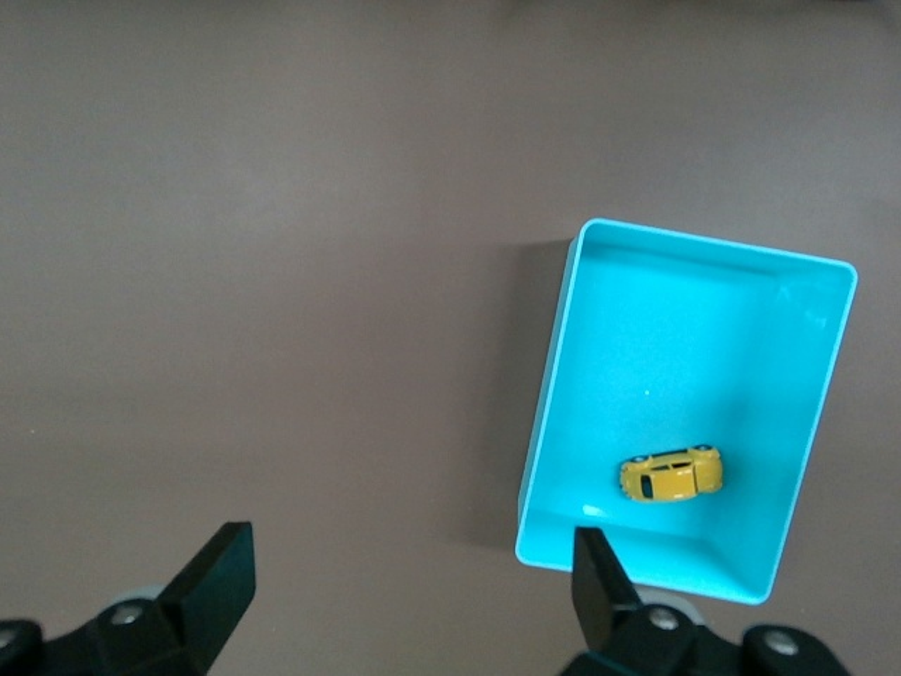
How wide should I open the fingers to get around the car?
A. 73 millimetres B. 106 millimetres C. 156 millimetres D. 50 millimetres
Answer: D
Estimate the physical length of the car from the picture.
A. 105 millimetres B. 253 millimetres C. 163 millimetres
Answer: A
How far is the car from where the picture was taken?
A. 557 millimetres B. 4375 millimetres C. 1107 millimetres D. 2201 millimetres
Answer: A
